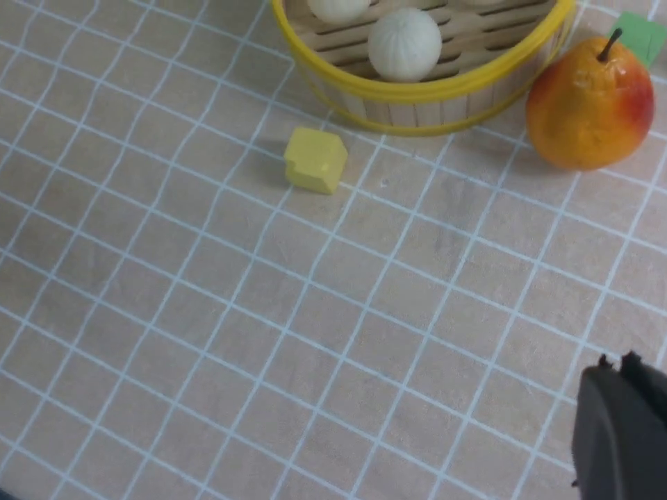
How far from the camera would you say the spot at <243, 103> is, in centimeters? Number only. 52.8
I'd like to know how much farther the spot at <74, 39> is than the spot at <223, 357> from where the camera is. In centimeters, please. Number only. 12.2
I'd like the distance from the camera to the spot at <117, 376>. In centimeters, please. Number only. 49.4
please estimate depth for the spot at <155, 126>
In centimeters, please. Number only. 54.8
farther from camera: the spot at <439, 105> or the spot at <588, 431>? spot at <439, 105>
